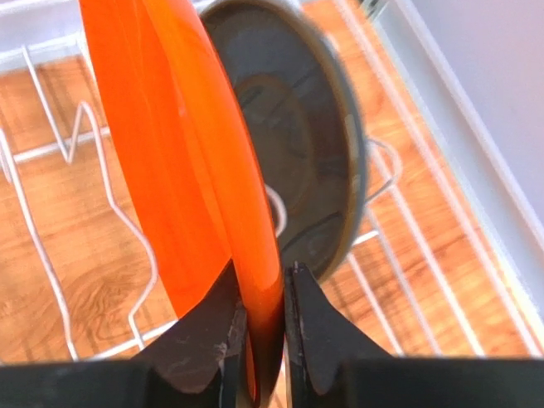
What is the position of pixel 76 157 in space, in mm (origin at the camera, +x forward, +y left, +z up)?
(297, 109, 26)

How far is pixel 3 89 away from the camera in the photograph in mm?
298

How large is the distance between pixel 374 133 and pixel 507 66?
0.325ft

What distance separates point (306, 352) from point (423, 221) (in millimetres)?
282

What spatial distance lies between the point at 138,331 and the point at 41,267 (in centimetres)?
6.0

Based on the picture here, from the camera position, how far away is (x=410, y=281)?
1.094ft

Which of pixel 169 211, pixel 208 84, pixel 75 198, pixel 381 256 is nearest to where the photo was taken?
pixel 208 84

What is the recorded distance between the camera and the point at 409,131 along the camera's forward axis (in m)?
0.368

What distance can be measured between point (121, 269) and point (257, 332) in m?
0.195

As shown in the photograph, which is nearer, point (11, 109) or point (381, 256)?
point (11, 109)

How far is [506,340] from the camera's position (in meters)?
0.340

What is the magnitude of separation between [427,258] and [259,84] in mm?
167

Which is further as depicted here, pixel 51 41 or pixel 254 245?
pixel 51 41

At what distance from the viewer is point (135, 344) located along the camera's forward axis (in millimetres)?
275

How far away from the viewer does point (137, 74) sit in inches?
7.25

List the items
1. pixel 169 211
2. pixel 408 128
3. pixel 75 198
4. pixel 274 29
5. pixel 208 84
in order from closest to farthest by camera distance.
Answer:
pixel 208 84 < pixel 169 211 < pixel 274 29 < pixel 75 198 < pixel 408 128

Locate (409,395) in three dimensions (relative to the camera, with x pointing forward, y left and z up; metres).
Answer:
(0.032, -0.008, -0.012)

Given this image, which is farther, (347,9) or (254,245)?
(347,9)

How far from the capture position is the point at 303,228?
9.07 inches

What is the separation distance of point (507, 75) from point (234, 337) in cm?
33.2

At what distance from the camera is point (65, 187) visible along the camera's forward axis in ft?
0.954

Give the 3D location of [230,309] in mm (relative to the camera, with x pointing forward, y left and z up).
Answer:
(107, 8, -21)

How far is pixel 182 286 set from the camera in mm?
211
